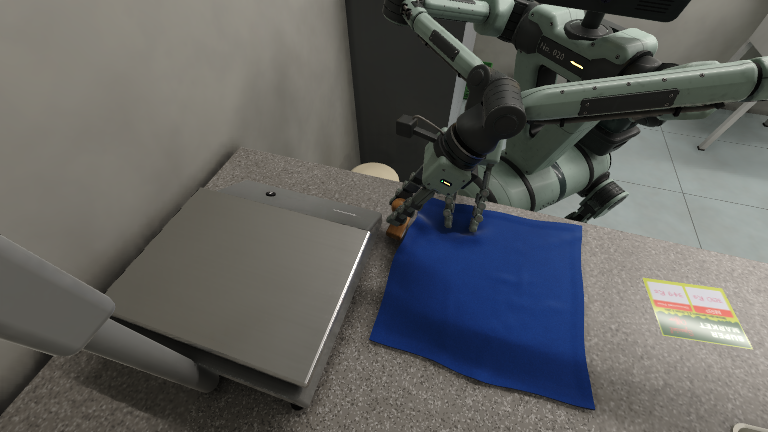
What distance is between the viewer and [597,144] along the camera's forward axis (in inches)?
39.82

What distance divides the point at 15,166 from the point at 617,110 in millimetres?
737

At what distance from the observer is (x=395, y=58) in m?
1.27

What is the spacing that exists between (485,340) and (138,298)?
499mm

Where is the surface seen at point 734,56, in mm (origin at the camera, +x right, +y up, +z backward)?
(2210, 1006, -1997)

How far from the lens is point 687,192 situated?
1.86 meters

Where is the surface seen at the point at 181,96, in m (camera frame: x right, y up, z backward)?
(-0.394, 0.232, -0.615)

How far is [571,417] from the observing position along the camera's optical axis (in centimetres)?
42.9

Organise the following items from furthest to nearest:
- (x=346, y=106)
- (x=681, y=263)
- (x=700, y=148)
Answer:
(x=700, y=148) > (x=346, y=106) > (x=681, y=263)

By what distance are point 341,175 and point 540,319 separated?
478 millimetres

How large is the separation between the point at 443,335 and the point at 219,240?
14.76 inches

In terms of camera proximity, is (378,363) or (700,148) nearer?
(378,363)

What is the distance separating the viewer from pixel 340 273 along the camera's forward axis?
1.472ft

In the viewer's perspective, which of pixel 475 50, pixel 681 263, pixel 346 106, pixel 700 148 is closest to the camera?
pixel 681 263

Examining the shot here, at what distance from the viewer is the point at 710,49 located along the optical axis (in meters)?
2.12

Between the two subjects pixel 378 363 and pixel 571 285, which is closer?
pixel 378 363

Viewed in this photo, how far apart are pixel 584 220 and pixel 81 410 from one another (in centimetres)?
138.4

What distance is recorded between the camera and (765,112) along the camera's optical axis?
2291mm

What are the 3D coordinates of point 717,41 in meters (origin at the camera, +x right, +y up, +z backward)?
(2.185, 1.143, -2.075)

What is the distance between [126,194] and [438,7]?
76.0 centimetres

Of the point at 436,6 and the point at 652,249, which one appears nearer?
the point at 652,249

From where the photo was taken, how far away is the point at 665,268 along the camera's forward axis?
563 millimetres

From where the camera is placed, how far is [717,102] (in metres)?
0.33
